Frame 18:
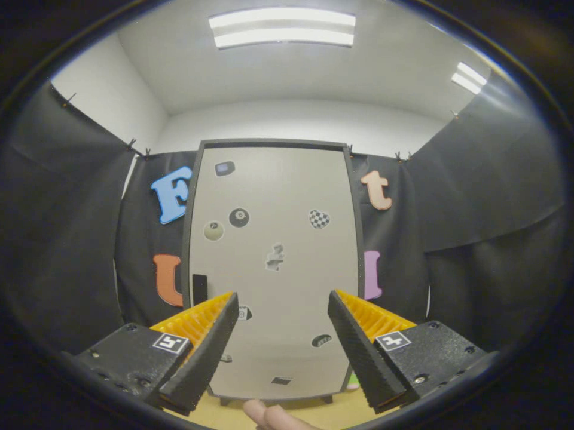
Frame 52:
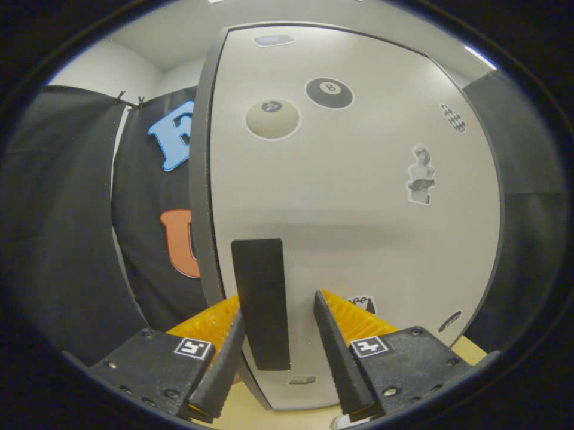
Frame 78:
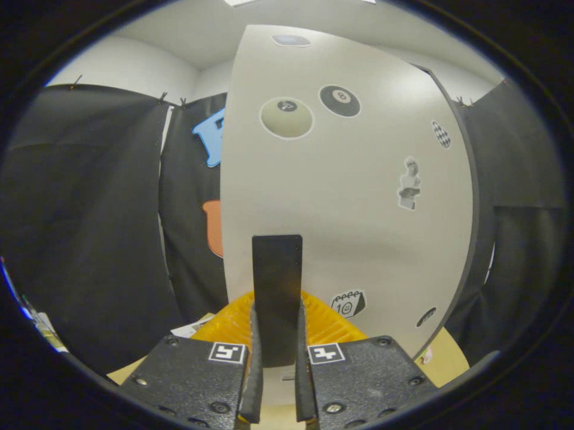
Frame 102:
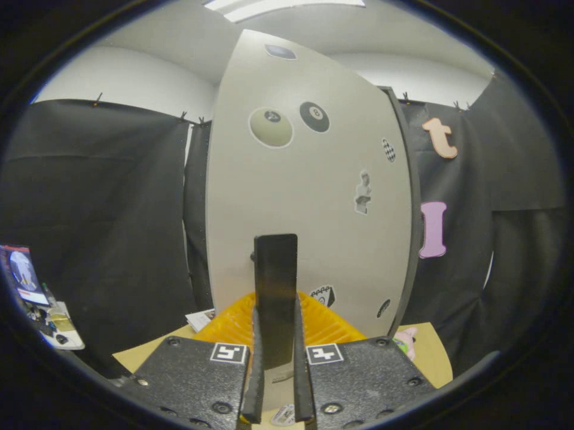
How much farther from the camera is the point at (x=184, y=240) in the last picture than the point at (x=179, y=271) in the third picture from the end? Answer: 37.0 cm
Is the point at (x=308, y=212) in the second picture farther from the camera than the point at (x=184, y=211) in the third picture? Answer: no
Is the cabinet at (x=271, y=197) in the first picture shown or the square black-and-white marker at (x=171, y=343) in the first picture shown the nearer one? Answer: the square black-and-white marker
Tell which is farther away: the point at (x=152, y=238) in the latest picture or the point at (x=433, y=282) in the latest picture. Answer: the point at (x=152, y=238) in the latest picture
